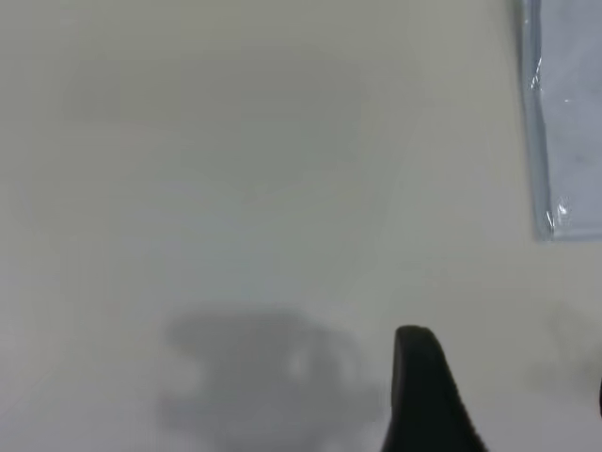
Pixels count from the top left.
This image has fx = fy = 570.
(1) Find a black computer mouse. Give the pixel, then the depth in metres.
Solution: I can't tell, because I don't see any black computer mouse.
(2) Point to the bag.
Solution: x=563, y=142
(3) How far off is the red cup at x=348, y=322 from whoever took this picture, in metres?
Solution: No red cup in view, so I can't say.
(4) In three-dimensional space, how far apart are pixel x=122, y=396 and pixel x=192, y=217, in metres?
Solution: Pixel x=122, y=396 and pixel x=192, y=217 sit about 0.141m from each other.
